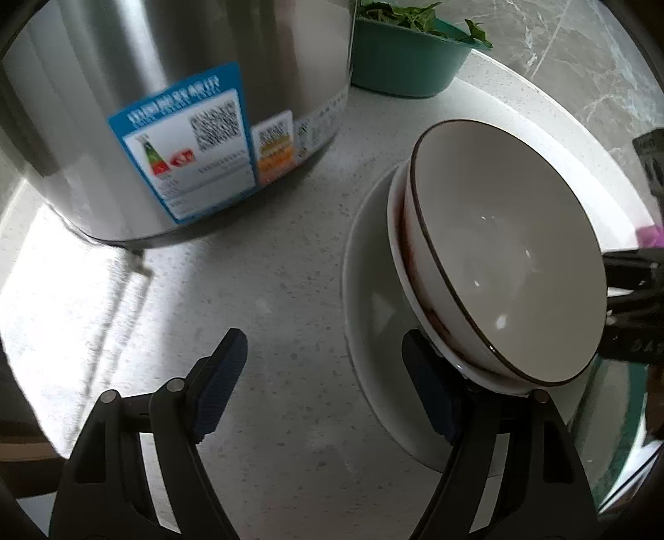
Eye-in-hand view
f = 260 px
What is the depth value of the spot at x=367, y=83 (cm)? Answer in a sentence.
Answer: Relative to the camera, the spot at x=367, y=83 sits at a depth of 16.9 centimetres.
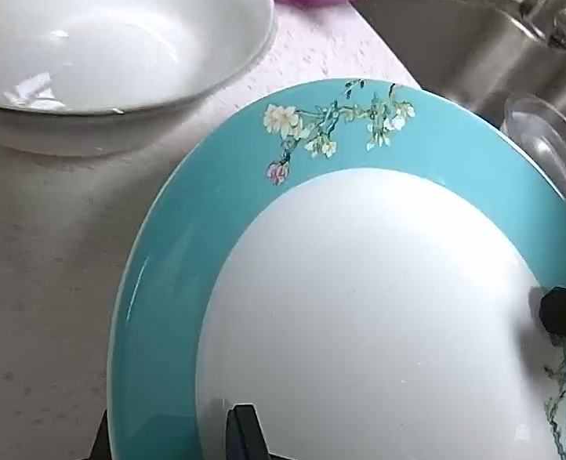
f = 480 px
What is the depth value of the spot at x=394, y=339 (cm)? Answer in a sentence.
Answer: Relative to the camera, the spot at x=394, y=339 sits at a depth of 15.3 centimetres.
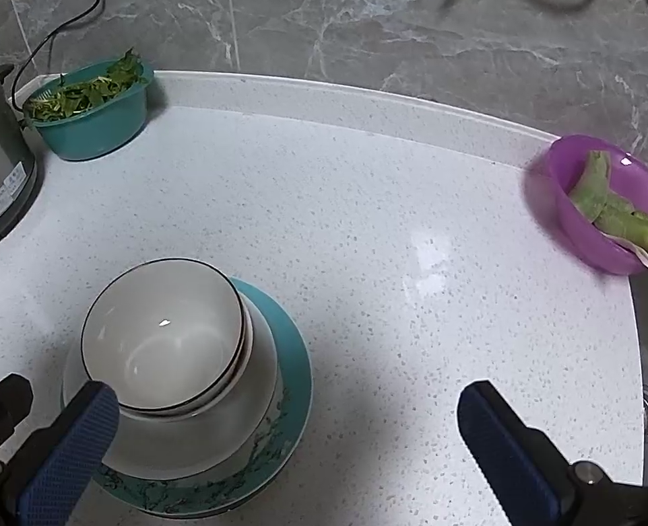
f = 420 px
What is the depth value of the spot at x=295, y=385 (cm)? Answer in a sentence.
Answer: Relative to the camera, the spot at x=295, y=385 sits at a depth of 27.9 centimetres.
